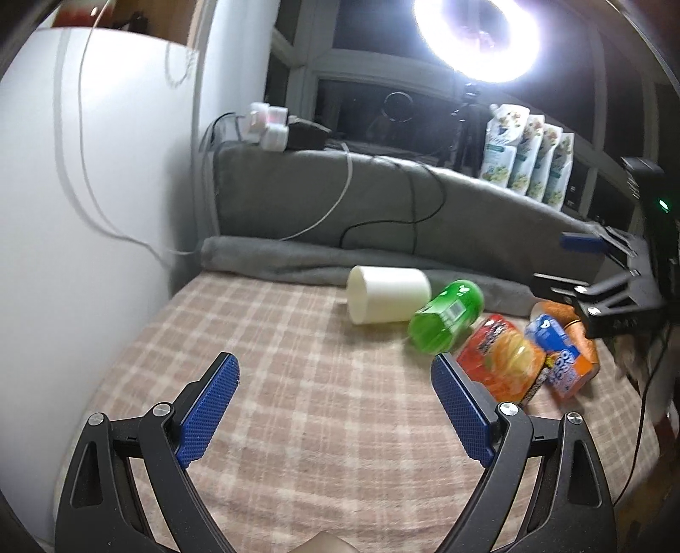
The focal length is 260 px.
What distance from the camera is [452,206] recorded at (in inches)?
14.54

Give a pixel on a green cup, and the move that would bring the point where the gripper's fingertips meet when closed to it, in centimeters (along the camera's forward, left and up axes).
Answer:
[446, 316], offset (14.6, -12.7, -0.3)

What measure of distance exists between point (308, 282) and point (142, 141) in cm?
33.2

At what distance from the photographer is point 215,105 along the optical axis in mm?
373

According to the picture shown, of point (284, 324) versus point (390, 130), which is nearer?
point (284, 324)

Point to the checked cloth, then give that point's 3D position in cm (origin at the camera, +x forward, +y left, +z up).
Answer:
(276, 382), at (24.5, 5.8, -9.9)

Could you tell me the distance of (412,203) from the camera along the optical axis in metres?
0.375

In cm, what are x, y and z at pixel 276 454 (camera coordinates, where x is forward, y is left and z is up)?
(17.9, 4.8, -14.0)

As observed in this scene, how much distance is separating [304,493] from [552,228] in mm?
540

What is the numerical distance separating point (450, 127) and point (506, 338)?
42.41 inches

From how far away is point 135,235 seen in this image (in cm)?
28.6

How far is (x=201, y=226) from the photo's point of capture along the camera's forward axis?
0.438 meters

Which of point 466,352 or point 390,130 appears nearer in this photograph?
point 466,352

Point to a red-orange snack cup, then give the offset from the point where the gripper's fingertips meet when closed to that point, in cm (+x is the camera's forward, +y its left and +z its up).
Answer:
(501, 359), offset (7.6, -15.9, -3.8)

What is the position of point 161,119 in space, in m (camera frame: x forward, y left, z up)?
(0.264, 0.256, 0.240)

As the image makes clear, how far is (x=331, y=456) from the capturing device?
0.603 ft

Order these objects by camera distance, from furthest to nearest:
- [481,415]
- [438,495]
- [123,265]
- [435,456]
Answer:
[123,265] → [435,456] → [438,495] → [481,415]

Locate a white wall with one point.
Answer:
(85, 192)

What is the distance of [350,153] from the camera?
0.366 m

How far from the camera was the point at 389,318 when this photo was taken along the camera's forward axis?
320mm

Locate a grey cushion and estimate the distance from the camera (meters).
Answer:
(382, 200), 0.380 meters

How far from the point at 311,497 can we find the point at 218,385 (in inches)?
5.47

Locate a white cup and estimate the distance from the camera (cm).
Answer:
[389, 295], 30.5 cm
